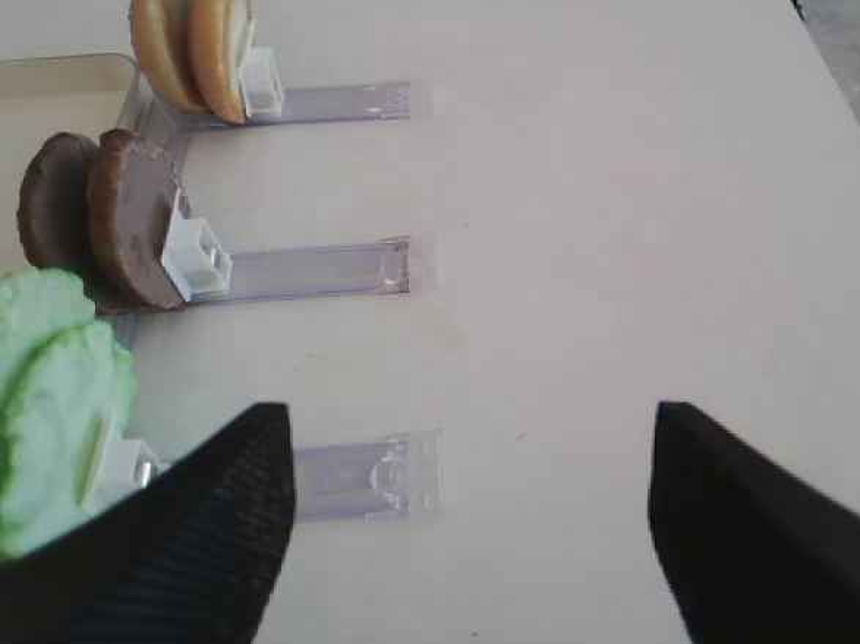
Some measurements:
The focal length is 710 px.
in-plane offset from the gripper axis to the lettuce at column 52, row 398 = left 152mm, down 61mm
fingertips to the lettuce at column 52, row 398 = 208mm
